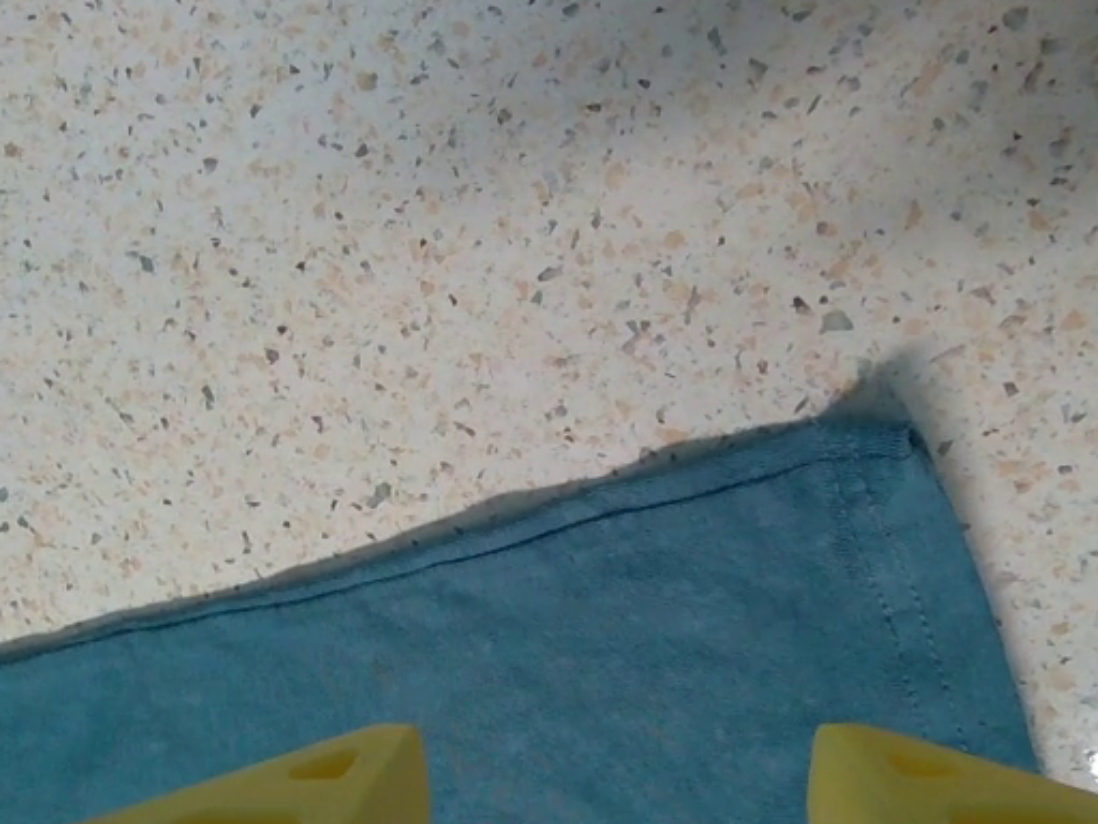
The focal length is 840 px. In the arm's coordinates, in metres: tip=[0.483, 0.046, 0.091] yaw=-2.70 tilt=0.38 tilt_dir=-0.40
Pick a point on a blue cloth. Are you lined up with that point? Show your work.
Blue cloth: at (622, 659)
Where the gripper would land: (711, 562)
Offset right in the image ≈ -0.018 m
Offset up in the image ≈ -0.022 m
Image right, in the arm's axes = (cos(yaw), sin(yaw)) = (cos(-2.70), sin(-2.70)) = (-0.904, -0.427)
Image up, in the arm's axes = (-sin(yaw), cos(yaw)) = (0.427, -0.904)
Move = offset right × image right + offset up × image up = -0.018 × (-0.904, -0.427) + (-0.022) × (0.427, -0.904) = (0.007, 0.028) m
Goal = tip + move = (0.483, 0.046) + (0.007, 0.028) = (0.490, 0.074) m
Length of the move = √(0.007² + 0.028²) = 0.029 m
Lined up (within 0.02 m)? 0.029 ≥ 0.02, so no
